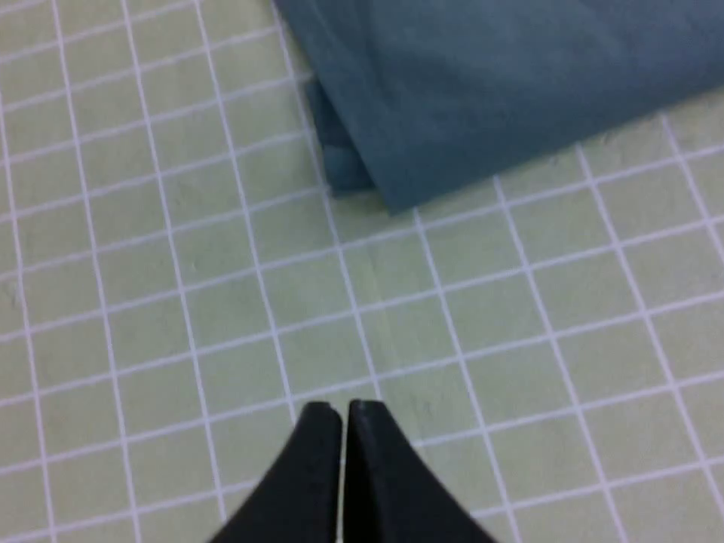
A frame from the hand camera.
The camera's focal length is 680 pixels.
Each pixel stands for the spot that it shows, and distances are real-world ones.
1. how far apart the spot at pixel (x=302, y=265) and the spot at pixel (x=130, y=298)
Spell it out.
one hundred four millimetres
2. Camera distance of the spot at pixel (x=166, y=518)? Spell it out.
three hundred fifty-eight millimetres
3. Check whether the distance from the camera to the spot at pixel (x=195, y=510) is below 780 millimetres. (Y/N)
Y
4. Kindly provide the distance between the spot at pixel (x=712, y=477) and the spot at pixel (x=389, y=87). Spell it out.
two hundred sixty-eight millimetres
5. How much distance separates the camera from the spot at pixel (x=302, y=265)? Spell it out.
three hundred eighty-six millimetres
6. Which of the spot at pixel (x=389, y=87) or the spot at pixel (x=712, y=477) is the shorter distance from the camera?
the spot at pixel (x=712, y=477)
7. In this picture, how far from the camera is the spot at pixel (x=130, y=298)? Spell it out.
three hundred ninety-three millimetres
